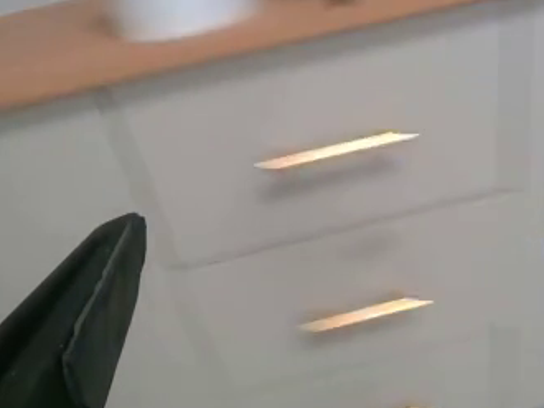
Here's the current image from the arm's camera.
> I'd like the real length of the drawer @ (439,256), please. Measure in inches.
16 in
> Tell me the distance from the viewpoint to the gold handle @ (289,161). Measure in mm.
549 mm
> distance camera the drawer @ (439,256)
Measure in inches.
26 in
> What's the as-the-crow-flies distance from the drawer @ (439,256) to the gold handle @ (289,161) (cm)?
24 cm
